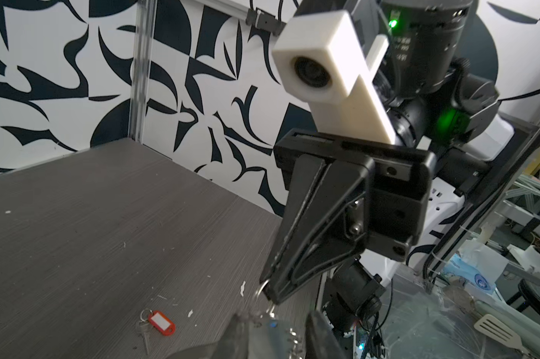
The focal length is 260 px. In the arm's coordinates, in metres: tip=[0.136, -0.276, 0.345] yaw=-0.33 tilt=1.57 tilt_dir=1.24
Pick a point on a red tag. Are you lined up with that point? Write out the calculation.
Red tag: at (160, 322)
Spot straight below the gripper: below the image
Gap right in the image ≈ -0.083 m
Gap up in the image ≈ 0.211 m
Image right, in the arm's axes = (cos(yaw), sin(yaw)) = (cos(-0.33), sin(-0.33)) = (0.946, -0.324)
Image up, in the arm's axes = (-sin(yaw), cos(yaw)) = (0.324, 0.946)
Move = gap right × image right + gap up × image up = -0.083 × (0.946, -0.324) + 0.211 × (0.324, 0.946) = (-0.010, 0.226) m
Goal = tip + move = (0.136, -0.276) + (-0.010, 0.226) = (0.126, -0.050) m
Length of the move = √((-0.010)² + 0.226²) = 0.226 m
Lined up (within 0.02 m)? 0.226 ≥ 0.02, so no
